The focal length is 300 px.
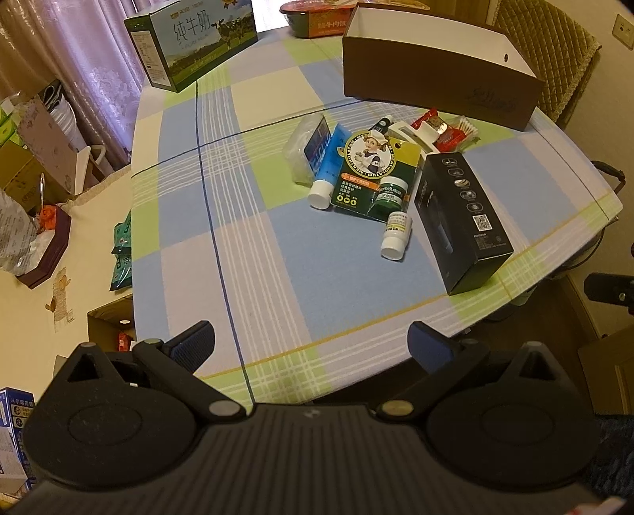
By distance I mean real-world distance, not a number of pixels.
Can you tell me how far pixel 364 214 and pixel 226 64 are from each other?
0.495m

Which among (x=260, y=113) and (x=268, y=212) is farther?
(x=260, y=113)

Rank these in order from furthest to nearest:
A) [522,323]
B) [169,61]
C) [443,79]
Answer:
1. [522,323]
2. [169,61]
3. [443,79]

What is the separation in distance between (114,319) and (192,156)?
35.8 centimetres

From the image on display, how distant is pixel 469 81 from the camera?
1.185 ft

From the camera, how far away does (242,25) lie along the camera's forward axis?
515 millimetres

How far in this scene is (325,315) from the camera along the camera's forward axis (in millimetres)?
286

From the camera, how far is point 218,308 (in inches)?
11.52

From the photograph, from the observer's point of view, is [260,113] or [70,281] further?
[70,281]

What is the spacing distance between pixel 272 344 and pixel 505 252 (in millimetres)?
233

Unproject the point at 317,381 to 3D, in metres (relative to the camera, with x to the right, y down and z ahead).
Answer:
(0.004, 0.122, 0.257)

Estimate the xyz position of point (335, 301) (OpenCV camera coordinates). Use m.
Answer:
(0.022, 0.050, 0.291)

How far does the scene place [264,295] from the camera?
0.978 feet

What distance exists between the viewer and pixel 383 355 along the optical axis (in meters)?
0.263

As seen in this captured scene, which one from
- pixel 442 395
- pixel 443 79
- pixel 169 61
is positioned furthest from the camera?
pixel 169 61

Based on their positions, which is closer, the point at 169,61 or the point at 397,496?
the point at 397,496

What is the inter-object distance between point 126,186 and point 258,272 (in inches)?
26.61

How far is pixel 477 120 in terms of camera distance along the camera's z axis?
1.360 feet

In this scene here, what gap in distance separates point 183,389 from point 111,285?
0.660 meters

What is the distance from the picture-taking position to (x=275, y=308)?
0.292 metres

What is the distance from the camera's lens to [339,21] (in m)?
0.538

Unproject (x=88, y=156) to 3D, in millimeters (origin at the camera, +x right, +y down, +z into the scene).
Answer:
(-872, -369, 854)

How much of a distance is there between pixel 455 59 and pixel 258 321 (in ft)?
1.475
